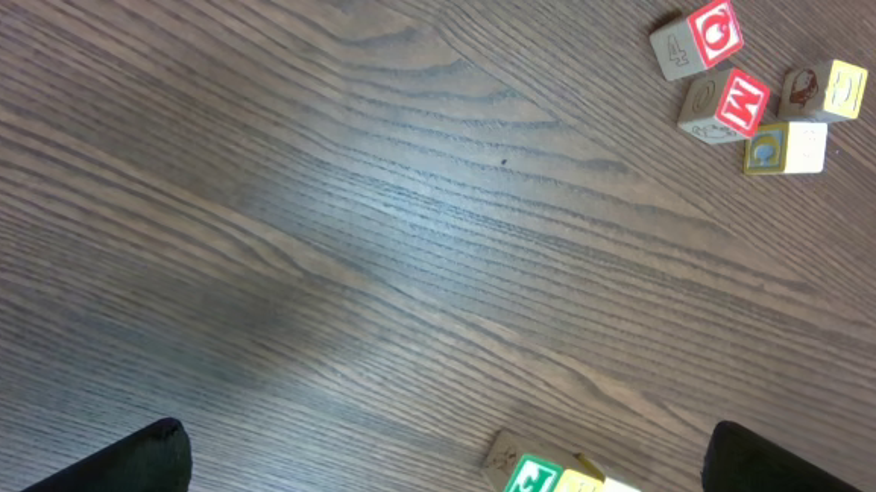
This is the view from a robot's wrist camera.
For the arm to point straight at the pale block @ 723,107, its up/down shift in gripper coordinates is 36 mm up.
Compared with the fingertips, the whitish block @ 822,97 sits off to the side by 231 mm right.
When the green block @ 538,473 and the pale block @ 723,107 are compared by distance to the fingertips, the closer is the green block.
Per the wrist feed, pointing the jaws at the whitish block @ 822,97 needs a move up.
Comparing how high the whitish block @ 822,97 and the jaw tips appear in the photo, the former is higher.
